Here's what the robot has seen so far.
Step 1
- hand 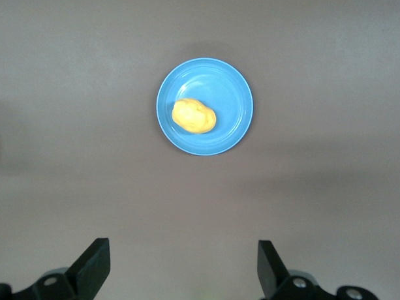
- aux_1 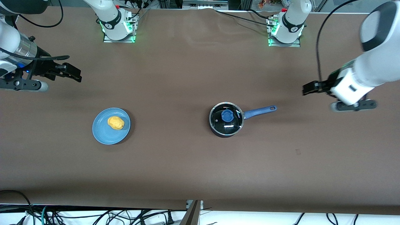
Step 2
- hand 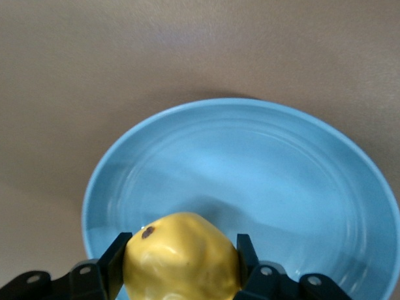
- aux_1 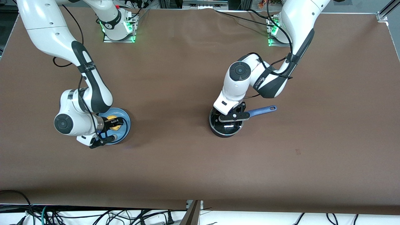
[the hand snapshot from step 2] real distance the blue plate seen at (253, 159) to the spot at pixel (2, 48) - 18.4 cm
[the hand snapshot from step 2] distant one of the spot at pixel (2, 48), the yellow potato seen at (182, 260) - the spot at pixel (2, 48)
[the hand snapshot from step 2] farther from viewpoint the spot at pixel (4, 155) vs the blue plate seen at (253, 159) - the spot at pixel (4, 155)
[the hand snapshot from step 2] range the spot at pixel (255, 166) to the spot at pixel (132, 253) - 8.8 cm
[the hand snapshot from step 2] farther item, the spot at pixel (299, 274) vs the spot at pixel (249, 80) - the spot at pixel (299, 274)
